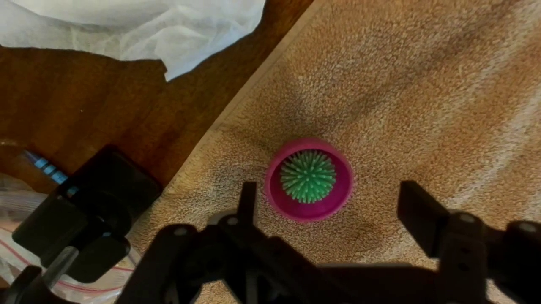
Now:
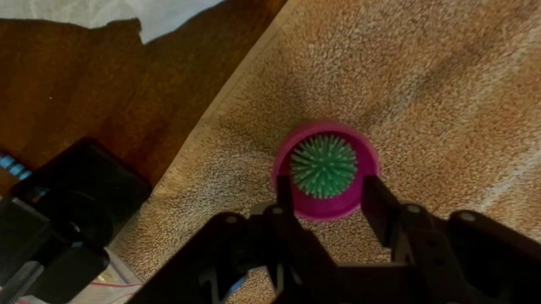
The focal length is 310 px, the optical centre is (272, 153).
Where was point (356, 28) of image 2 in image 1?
[338, 63]
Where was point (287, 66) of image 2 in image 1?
[280, 92]
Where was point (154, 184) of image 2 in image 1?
[164, 185]
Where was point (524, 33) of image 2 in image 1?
[477, 72]
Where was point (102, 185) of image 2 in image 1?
[121, 185]
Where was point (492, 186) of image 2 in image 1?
[453, 197]
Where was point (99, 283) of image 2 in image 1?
[118, 267]
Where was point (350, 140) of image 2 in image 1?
[330, 156]
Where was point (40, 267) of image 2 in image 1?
[76, 251]
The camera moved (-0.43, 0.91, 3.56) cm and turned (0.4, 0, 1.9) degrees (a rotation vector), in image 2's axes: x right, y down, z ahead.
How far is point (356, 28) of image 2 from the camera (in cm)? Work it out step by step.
Match in image 1: (338, 63)
Lens distortion: small
Corrected for the turn = (338, 63) rotated by (-0.4, 0, -1.9) degrees = (335, 63)
Shift in y = 63 - 28 = 35 px
Pixels from centre = 63 - 153 = -90 px
Depth = (focal length * move down - pixels from centre * move ahead) / shift = (310 * 0.91 - (-90) * 3.56) / 35 = (282.1 - (-320.4)) / 35 = 602.5 / 35 = 17.2 cm
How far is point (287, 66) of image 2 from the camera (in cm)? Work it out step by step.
Match in image 1: (280, 92)
Lens distortion: small
Corrected for the turn = (280, 92) rotated by (-0.4, 0, -1.9) degrees = (278, 94)
Shift in y = 94 - 66 = 28 px
Pixels from centre = 94 - 153 = -59 px
Depth = (focal length * move down - pixels from centre * move ahead) / shift = (310 * 0.91 - (-59) * 3.56) / 28 = (282.1 - (-210.04)) / 28 = 492.14 / 28 = 17.6 cm
